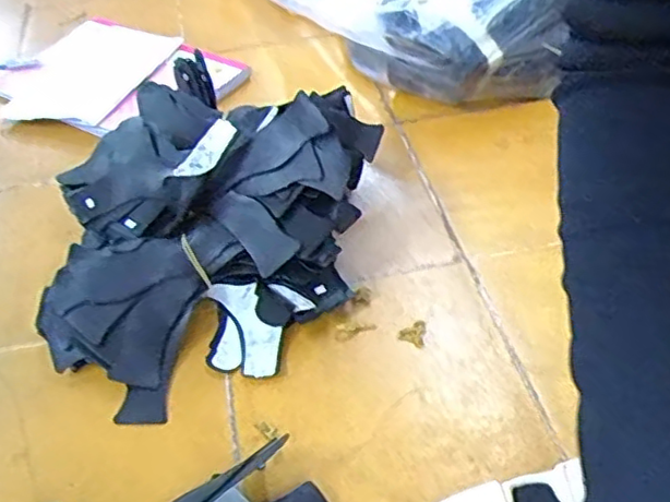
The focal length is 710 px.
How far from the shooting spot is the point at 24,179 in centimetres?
68.3

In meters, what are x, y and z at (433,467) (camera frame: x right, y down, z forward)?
(0.062, 0.137, 0.446)

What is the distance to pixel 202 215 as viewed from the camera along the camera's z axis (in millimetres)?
540

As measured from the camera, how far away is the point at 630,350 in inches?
11.68

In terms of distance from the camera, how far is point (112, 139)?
0.582 m

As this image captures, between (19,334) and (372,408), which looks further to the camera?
(19,334)

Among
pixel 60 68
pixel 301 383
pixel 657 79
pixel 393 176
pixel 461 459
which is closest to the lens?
pixel 657 79

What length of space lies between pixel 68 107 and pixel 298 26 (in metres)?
0.315

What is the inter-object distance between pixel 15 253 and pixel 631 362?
0.510 metres

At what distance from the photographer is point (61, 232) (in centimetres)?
62.6

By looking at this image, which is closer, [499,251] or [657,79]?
[657,79]

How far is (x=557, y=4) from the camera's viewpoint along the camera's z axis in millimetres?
669

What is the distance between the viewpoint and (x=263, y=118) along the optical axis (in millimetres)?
606

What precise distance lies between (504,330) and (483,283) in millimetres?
47

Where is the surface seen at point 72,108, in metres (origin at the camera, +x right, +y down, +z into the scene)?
(-0.340, -0.184, 0.913)

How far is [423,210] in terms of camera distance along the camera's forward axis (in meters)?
0.623

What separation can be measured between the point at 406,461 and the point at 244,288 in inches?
6.73

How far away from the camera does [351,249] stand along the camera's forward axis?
57.1 cm

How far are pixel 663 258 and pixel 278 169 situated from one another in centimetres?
29.2

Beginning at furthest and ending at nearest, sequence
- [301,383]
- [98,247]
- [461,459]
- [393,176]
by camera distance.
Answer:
[393,176], [98,247], [301,383], [461,459]

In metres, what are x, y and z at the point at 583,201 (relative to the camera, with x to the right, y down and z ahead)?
(0.112, -0.022, 0.319)

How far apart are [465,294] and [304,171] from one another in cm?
15.6

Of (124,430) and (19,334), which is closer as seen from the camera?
(124,430)
